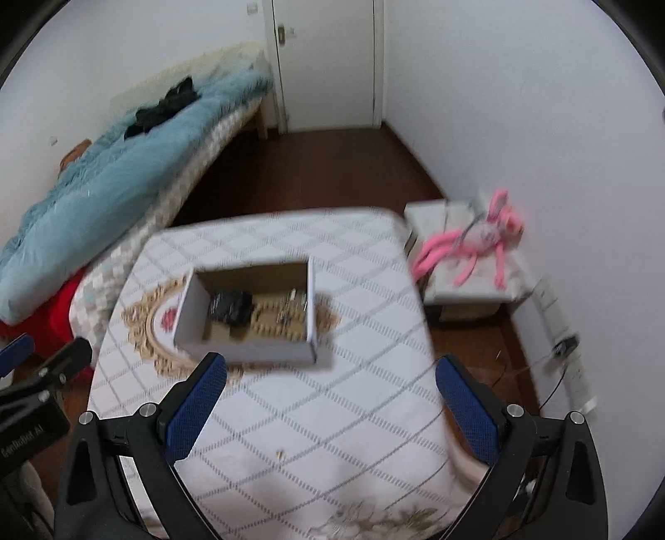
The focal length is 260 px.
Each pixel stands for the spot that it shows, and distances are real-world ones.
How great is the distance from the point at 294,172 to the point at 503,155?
1194 millimetres

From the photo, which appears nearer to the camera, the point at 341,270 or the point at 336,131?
the point at 341,270

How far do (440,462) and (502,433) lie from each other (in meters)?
0.245

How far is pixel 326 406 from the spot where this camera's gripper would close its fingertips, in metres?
0.186

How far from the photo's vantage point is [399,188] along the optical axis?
4.360 feet

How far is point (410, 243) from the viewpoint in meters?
0.535

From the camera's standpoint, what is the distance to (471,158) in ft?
2.692

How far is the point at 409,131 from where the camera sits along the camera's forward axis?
1.433 m

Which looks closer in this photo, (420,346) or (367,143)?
(420,346)

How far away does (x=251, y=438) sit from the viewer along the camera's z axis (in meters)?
0.253

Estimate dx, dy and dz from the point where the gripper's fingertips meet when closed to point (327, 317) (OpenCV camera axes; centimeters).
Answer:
(-0.6, 1.3, 22.5)

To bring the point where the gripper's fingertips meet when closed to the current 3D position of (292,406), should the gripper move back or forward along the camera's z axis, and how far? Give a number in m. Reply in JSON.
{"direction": "forward", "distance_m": 0.150}

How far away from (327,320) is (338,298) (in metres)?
0.041

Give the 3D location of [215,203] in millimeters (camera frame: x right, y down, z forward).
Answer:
(-652, -447, 1309)

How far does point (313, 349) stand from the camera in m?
0.281

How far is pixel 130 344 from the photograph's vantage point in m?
0.327

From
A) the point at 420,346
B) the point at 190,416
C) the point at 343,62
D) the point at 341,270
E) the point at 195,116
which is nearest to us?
the point at 190,416

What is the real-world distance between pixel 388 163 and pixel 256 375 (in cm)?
158.9

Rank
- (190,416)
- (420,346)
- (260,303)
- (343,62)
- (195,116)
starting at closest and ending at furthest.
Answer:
(190,416)
(420,346)
(260,303)
(195,116)
(343,62)

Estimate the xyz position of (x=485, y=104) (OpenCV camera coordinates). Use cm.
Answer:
(54.4, -62.7, 61.3)

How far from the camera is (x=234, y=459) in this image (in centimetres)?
23.5

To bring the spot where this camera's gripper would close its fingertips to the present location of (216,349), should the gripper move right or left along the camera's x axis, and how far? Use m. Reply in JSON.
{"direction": "left", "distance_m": 0.135}

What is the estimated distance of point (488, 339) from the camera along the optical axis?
0.747 meters

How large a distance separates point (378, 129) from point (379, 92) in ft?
1.195

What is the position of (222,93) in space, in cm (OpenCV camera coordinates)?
(-58.2, -102.3, 101.6)

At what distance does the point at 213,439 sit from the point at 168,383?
0.109 metres
